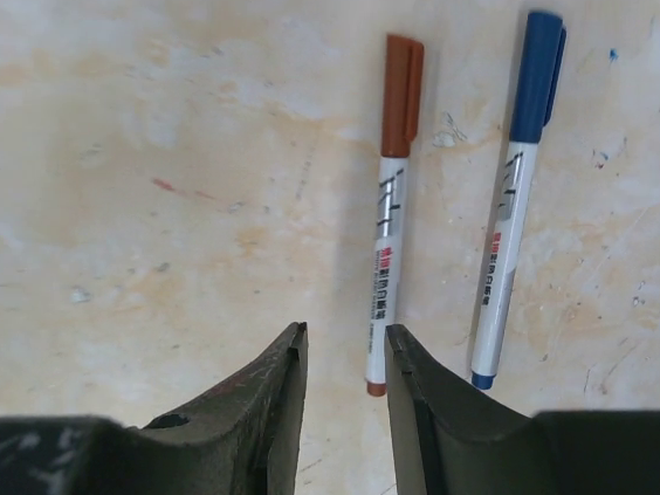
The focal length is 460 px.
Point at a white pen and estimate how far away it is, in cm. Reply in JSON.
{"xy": [404, 53], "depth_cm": 15.3}
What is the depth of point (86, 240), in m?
0.194
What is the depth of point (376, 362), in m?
0.190
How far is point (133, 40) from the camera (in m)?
0.168
